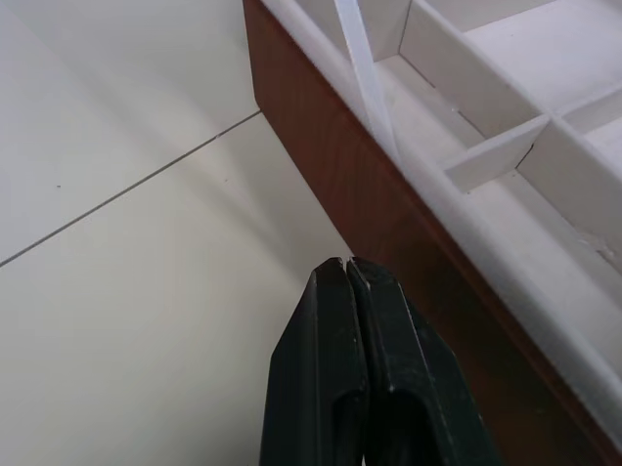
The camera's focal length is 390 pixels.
How far into the scene is the surface at (161, 170), counting from the camera? In cm, please. Just the number.
Answer: 17.0
In this image, is the surface at (150, 190) over 30 cm away from the camera?
Answer: No.
How much distance separates the camera from the surface at (147, 82)? In cm, please. Just the number.
Answer: 19.4
